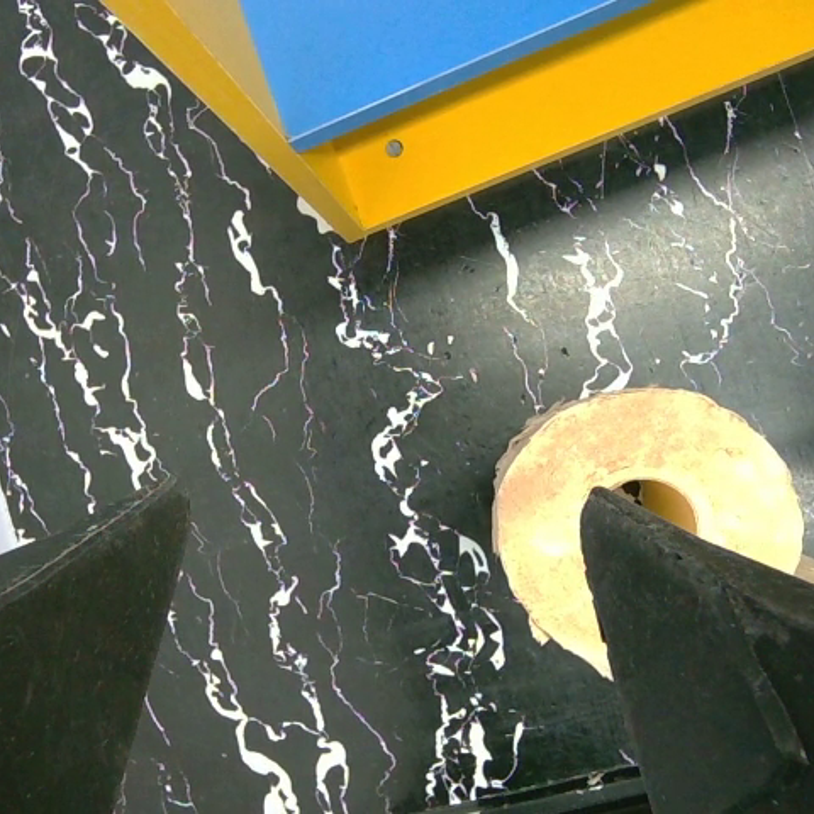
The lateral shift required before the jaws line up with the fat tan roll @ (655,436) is 10.4 cm to the right.
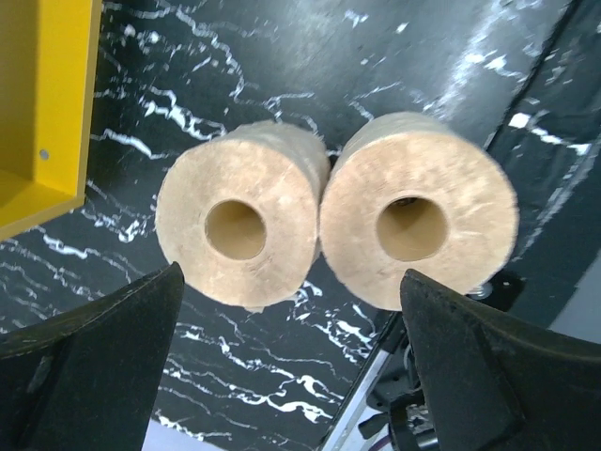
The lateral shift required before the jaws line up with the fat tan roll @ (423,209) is 8.8 cm to the right.
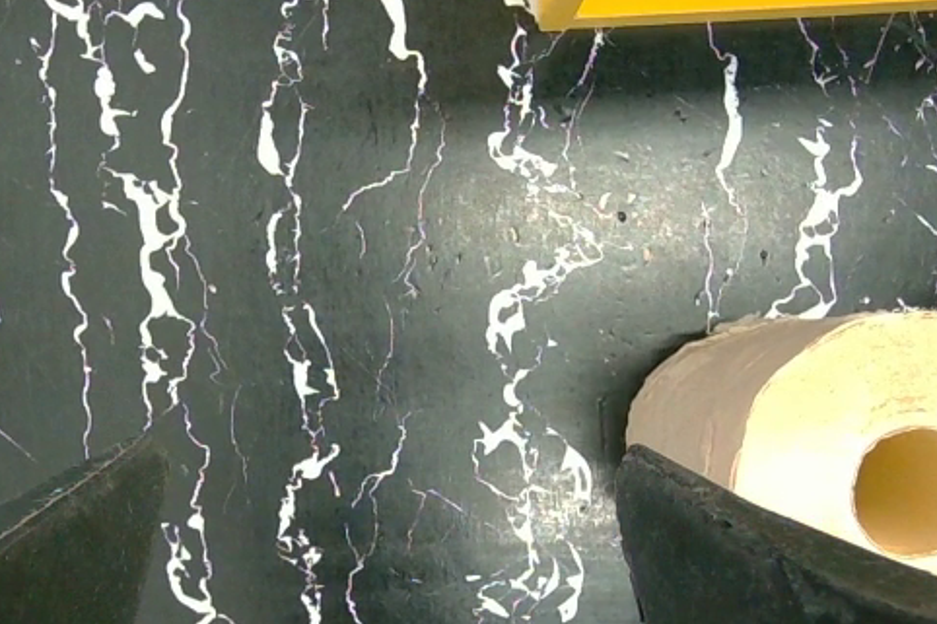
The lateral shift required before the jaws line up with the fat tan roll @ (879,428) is 14.5 cm to the right.
